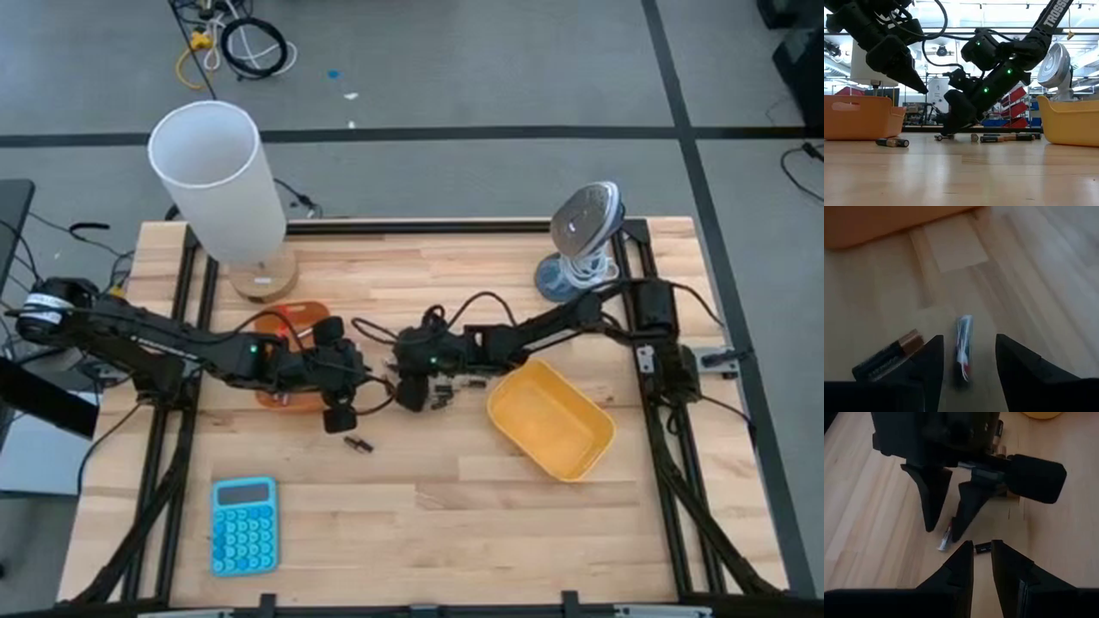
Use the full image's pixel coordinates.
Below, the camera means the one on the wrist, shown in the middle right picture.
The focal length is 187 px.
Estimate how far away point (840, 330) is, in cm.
12.4
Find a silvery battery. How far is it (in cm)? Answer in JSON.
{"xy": [963, 348], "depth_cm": 11.2}
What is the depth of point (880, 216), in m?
0.141
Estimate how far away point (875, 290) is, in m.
0.140
